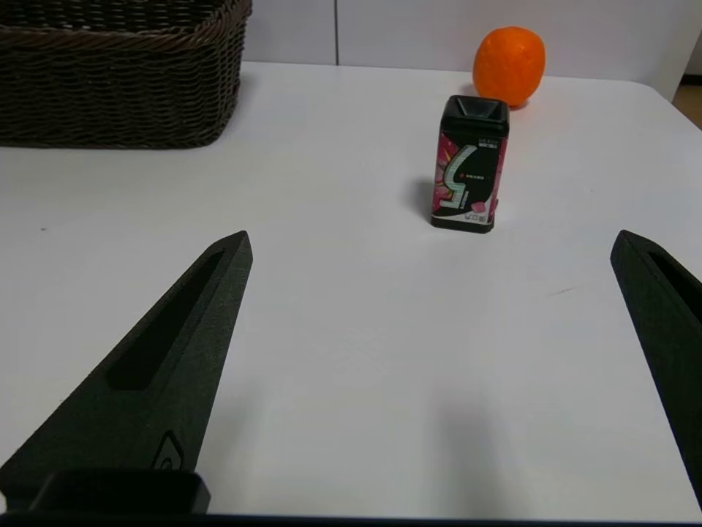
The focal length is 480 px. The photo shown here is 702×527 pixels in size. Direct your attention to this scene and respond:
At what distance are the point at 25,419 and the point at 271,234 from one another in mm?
171

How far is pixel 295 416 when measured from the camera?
0.221 meters

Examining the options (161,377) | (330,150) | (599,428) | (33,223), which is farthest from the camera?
(330,150)

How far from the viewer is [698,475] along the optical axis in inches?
3.38

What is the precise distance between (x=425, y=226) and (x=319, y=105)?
0.817ft

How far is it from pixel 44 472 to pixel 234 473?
14.4cm

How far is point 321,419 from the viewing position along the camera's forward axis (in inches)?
8.64

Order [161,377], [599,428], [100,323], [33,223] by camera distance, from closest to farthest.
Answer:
[161,377], [599,428], [100,323], [33,223]

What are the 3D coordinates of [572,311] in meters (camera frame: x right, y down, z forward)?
(0.131, 0.028, 0.271)

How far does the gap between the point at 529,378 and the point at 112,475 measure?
0.210 metres

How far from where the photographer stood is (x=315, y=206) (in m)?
0.366

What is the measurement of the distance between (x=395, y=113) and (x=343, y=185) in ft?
0.539

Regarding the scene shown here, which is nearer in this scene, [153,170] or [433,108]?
[153,170]

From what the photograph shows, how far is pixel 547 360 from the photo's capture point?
0.243 metres

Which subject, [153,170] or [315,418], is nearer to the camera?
[315,418]

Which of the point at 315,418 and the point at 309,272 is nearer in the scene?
the point at 315,418

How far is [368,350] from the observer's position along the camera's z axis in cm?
25.2

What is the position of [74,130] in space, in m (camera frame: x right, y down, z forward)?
(-0.236, -0.114, 0.429)

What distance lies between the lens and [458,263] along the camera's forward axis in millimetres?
309

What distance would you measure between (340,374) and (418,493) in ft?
0.230

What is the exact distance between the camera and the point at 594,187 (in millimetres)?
384

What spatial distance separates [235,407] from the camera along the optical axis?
226mm

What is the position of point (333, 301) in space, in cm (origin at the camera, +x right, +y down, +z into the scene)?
(-1.0, 2.2, 28.3)
